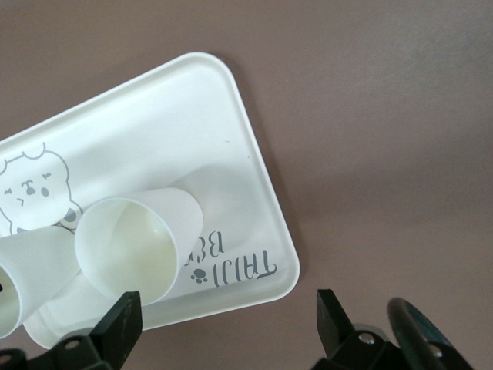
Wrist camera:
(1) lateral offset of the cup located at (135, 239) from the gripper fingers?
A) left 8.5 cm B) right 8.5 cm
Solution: A
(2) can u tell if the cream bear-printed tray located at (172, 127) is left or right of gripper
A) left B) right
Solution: A
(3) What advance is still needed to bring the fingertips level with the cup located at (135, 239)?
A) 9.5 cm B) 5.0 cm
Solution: A
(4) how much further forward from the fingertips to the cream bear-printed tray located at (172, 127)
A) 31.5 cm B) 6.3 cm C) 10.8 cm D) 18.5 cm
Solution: C
